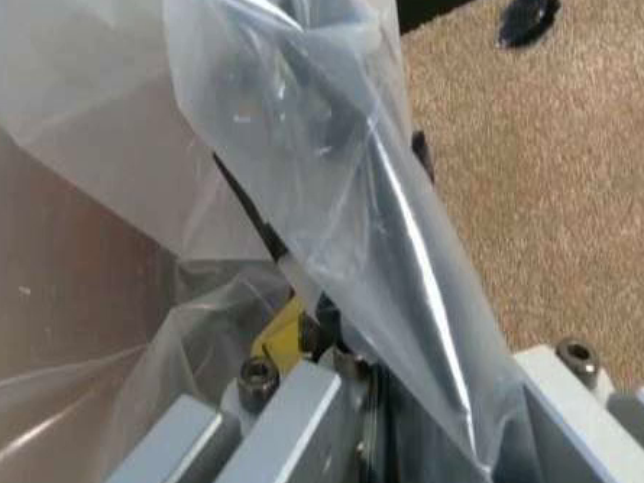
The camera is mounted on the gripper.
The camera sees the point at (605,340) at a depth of 336 mm.
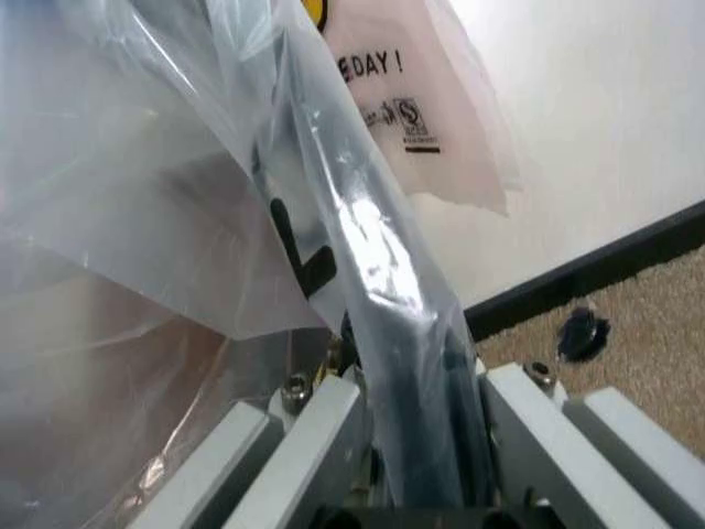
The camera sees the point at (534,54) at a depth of 293 mm.
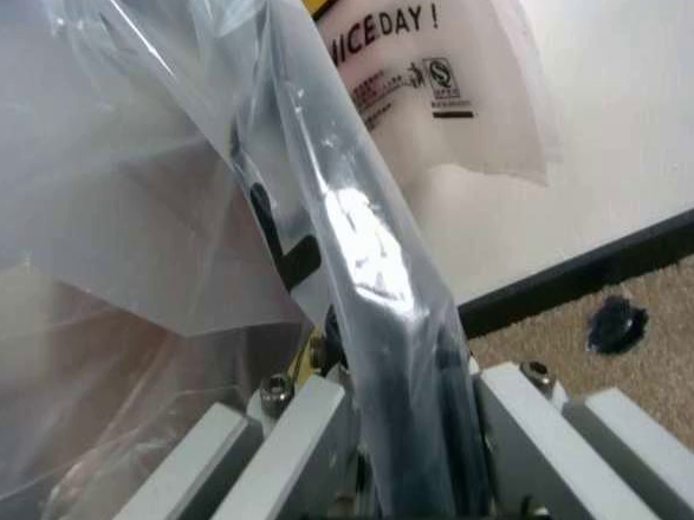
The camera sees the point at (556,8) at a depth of 292 mm.
